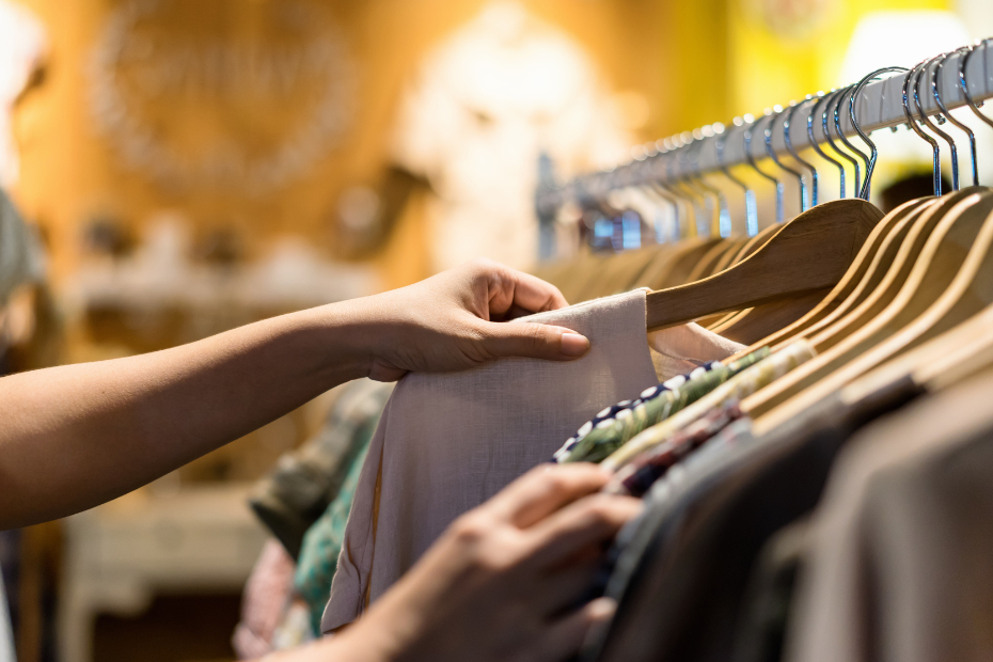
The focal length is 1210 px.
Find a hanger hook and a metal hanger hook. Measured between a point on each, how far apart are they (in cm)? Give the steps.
Hanger hook: at (863, 134), depth ≈ 72.5 cm
Metal hanger hook: at (933, 125), depth ≈ 69.6 cm
Difference in the image plane ≈ 3.2 cm
Depth difference = 72.5 - 69.6 = 2.9 cm
Distance = √(difference in the image plane² + depth difference²) = √(3.2² + 2.9²) = 4.3 cm
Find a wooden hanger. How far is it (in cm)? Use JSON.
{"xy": [775, 265], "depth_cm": 68.5}
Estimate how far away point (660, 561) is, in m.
0.500
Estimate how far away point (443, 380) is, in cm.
68.6
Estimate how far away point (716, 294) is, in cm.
67.7
